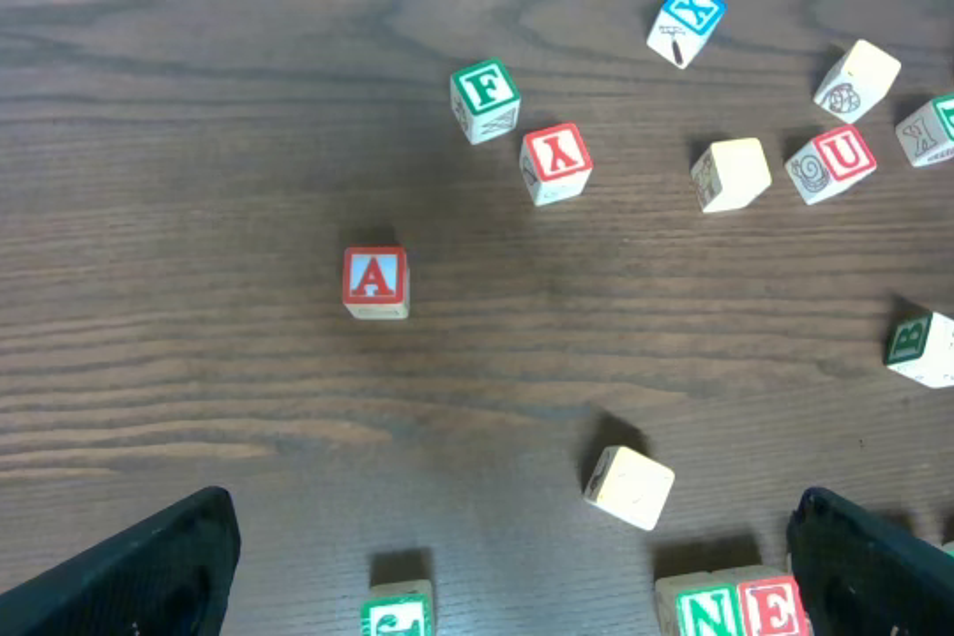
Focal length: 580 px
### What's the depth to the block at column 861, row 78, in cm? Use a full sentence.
Along the camera's viewing axis, the block at column 861, row 78 is 34.1 cm out.

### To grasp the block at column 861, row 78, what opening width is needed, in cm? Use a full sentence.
The block at column 861, row 78 has a width of 3.5 cm.

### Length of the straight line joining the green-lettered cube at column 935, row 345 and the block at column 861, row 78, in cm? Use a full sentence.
Between the green-lettered cube at column 935, row 345 and the block at column 861, row 78, the distance is 16.4 cm.

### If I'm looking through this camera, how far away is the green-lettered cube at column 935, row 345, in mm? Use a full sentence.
Seen from the camera, the green-lettered cube at column 935, row 345 lies at a depth of 303 mm.

